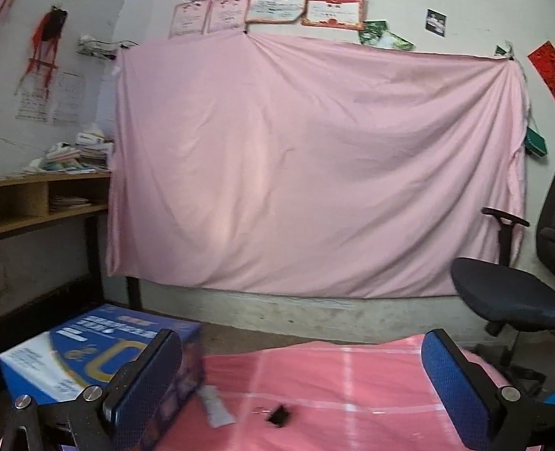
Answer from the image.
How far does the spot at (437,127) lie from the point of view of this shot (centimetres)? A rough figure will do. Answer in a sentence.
The spot at (437,127) has a depth from the camera of 101 cm.
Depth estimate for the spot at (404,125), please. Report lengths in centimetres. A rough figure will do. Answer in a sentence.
Relative to the camera, the spot at (404,125) sits at a depth of 104 cm.
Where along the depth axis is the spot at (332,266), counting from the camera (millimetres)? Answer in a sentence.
The spot at (332,266) lies at roughly 1161 mm from the camera.
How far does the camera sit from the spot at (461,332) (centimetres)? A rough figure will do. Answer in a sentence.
From the lens, the spot at (461,332) is about 115 cm away.
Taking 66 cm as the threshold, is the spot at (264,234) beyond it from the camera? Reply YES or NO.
YES
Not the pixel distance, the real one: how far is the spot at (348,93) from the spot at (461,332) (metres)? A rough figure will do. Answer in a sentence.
The 3D distance between the spot at (348,93) and the spot at (461,332) comes to 1.25 m.
